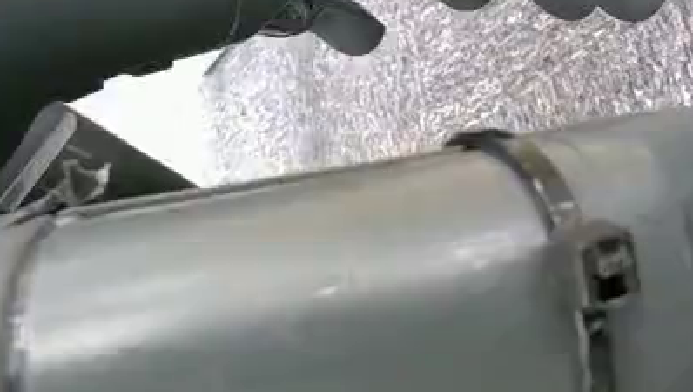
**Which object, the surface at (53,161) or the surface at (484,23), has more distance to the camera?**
The surface at (484,23).

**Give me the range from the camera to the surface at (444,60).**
116.6 cm.

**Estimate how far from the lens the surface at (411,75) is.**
124.9 cm.

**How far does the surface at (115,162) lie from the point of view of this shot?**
20.7 cm.

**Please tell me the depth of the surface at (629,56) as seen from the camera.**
82.7 cm.

